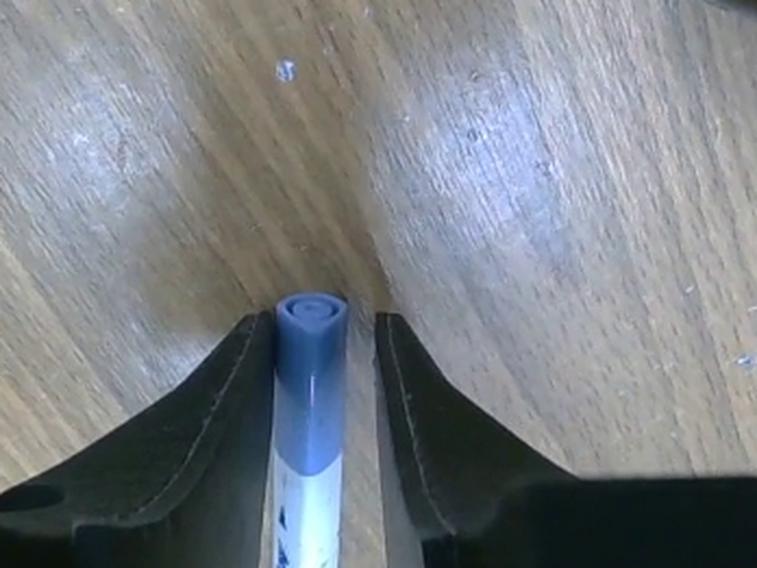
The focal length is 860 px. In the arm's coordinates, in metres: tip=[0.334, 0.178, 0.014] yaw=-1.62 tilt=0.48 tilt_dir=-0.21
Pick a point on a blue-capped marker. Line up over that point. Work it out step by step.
Blue-capped marker: at (309, 399)
Going straight down, the gripper lands at: (321, 333)
Error right in the image ≈ -0.003 m
Error up in the image ≈ -0.006 m
Image right, in the arm's axes = (cos(yaw), sin(yaw)) = (cos(-1.62), sin(-1.62)) = (-0.049, -0.999)
Image up, in the arm's axes = (-sin(yaw), cos(yaw)) = (0.999, -0.049)
Move = error right * image right + error up * image up = -0.003 * (-0.049, -0.999) + (-0.006) * (0.999, -0.049) = (-0.006, 0.003) m
Target = tip + move = (0.334, 0.178) + (-0.006, 0.003) = (0.328, 0.181) m
Distance to move = sqrt((-0.006)^2 + 0.003^2) = 0.007 m
Lined up before the move (within 0.02 m)? 0.007 < 0.02, so yes
